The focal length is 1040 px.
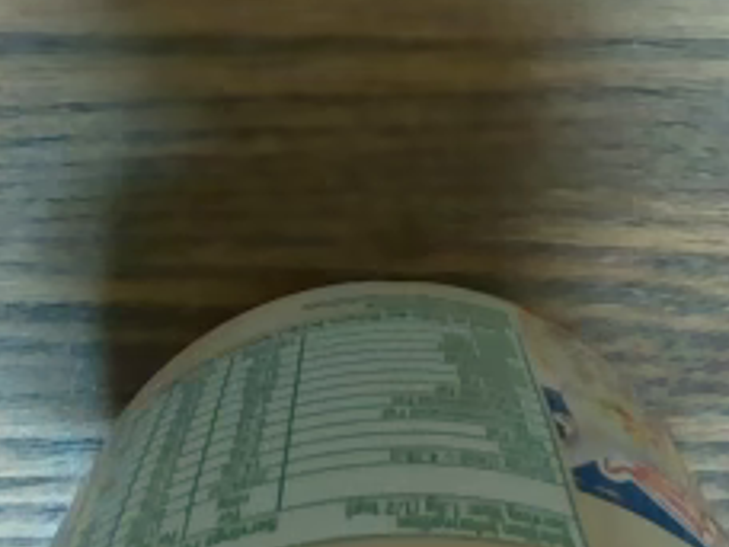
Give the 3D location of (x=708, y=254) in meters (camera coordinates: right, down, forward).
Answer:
(0.037, -0.002, 0.111)

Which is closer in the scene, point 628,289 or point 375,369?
point 375,369

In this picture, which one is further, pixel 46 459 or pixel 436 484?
pixel 46 459

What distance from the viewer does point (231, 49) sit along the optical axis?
10.4 cm

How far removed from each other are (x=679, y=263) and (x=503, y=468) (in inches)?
1.90

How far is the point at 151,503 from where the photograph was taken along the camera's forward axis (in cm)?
7.6

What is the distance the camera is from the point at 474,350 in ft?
0.296

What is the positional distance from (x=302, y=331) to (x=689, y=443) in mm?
50

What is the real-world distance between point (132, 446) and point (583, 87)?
0.184 feet

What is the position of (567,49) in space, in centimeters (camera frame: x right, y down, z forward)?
(2.1, -2.3, 10.4)

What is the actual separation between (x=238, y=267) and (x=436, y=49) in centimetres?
3.1

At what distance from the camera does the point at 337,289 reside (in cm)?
11.0

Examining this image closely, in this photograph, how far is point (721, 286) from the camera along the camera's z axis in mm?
112

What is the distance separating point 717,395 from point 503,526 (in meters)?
0.059

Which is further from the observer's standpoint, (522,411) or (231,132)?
(231,132)

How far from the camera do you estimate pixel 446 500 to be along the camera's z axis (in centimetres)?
6.8

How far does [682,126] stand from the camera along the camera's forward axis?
106mm

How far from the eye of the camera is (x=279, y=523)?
0.067m

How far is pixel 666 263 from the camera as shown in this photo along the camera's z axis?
11.1 centimetres

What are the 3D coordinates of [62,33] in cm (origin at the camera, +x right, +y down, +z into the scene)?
(-3.0, -2.4, 10.4)
